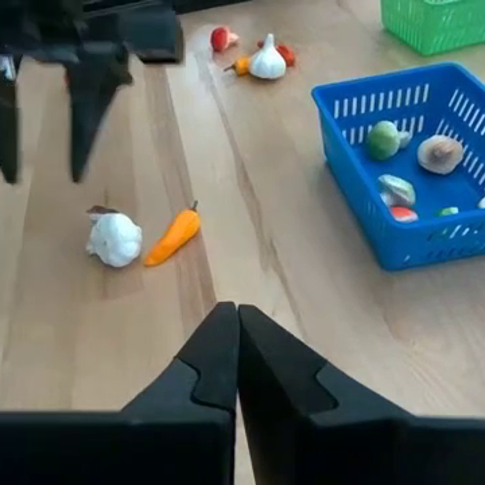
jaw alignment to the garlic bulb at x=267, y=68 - right by 2.3 inches and up by 2.7 inches
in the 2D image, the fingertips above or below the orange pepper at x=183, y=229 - below
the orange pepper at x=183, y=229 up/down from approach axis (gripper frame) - down by 1.7 inches
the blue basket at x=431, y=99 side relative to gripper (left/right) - right
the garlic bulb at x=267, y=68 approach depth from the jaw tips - 14.8 inches
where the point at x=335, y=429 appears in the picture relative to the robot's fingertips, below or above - below
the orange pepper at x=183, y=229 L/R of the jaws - left
